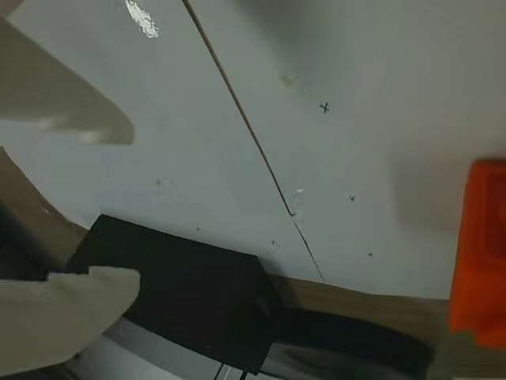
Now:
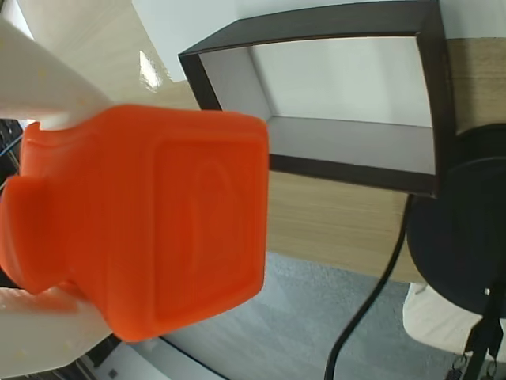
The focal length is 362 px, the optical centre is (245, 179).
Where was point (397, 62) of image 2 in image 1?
hidden
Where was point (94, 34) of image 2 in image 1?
out of view
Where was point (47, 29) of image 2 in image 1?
out of view
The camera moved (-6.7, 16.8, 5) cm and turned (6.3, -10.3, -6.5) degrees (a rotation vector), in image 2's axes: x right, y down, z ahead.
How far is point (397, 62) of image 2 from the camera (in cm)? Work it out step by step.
Match in image 1: hidden, so can't triangulate
Estimated depth ≈ 19.1 cm
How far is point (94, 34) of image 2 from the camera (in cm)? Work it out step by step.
Match in image 1: out of view, so can't triangulate
Estimated depth ≈ 37.5 cm
